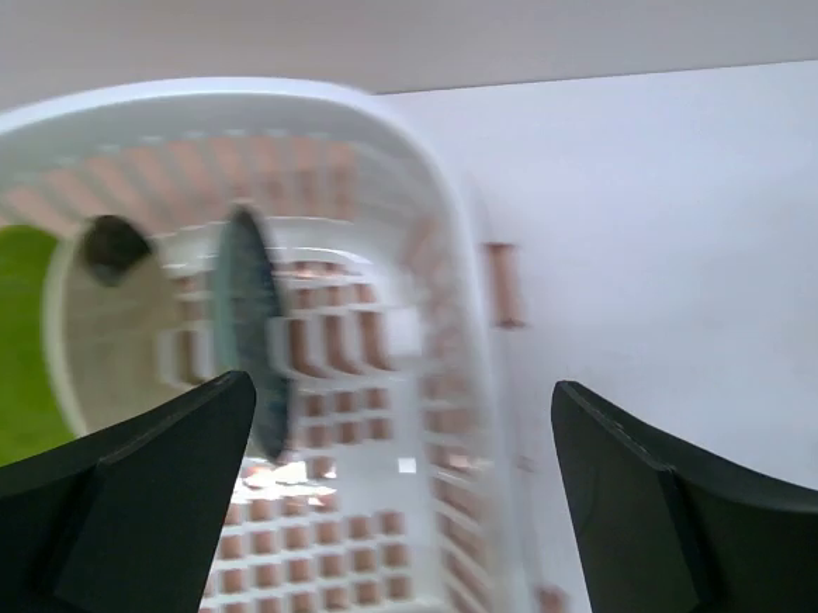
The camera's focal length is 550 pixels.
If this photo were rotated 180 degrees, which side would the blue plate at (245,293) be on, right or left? right
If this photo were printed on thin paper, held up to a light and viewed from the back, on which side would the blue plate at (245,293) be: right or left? right
